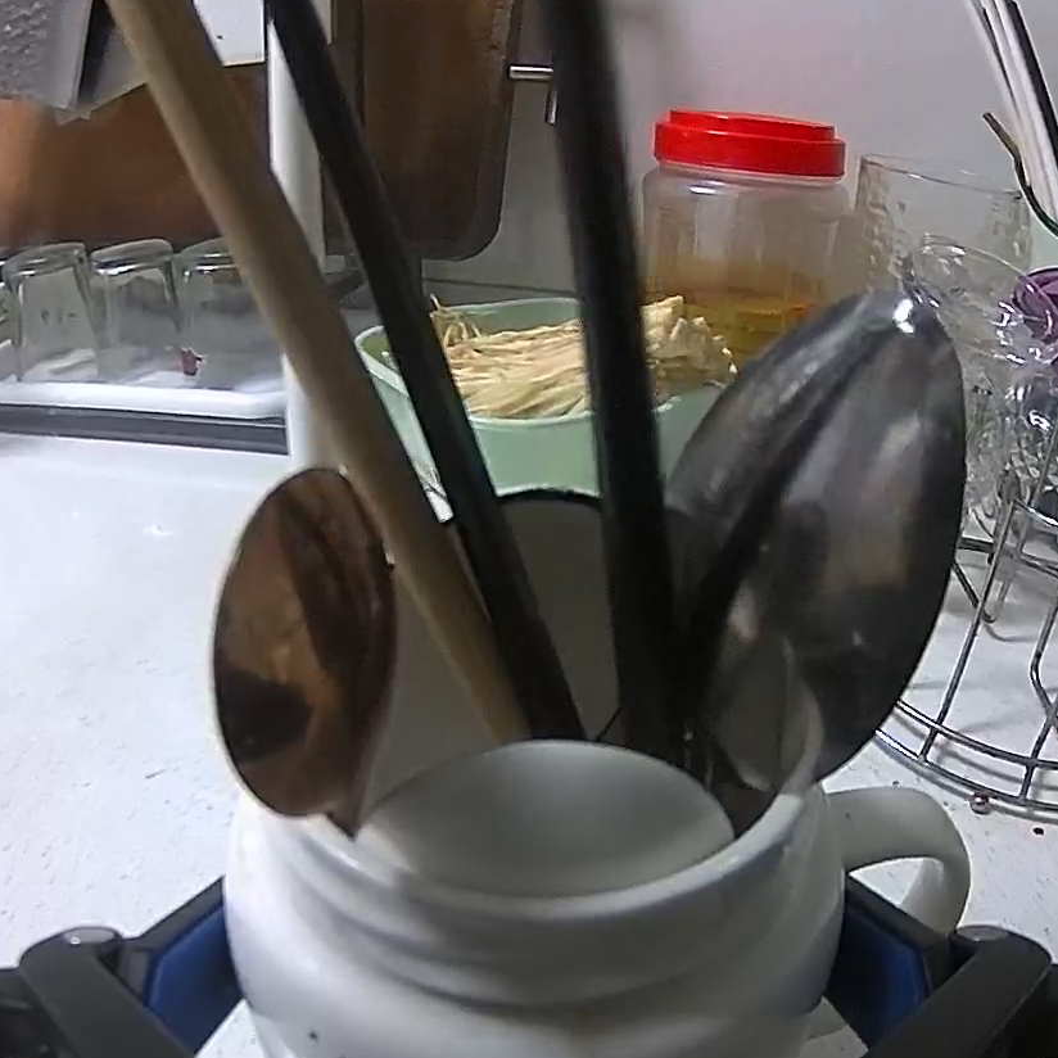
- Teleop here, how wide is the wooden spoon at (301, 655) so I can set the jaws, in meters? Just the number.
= 0.016
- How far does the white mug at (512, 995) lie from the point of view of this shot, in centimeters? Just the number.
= 8.1
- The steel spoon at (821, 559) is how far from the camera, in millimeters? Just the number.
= 78
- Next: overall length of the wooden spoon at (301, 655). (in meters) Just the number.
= 0.030
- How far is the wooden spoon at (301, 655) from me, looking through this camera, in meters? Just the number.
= 0.077
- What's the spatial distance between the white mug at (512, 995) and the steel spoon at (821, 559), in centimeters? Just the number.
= 4.7
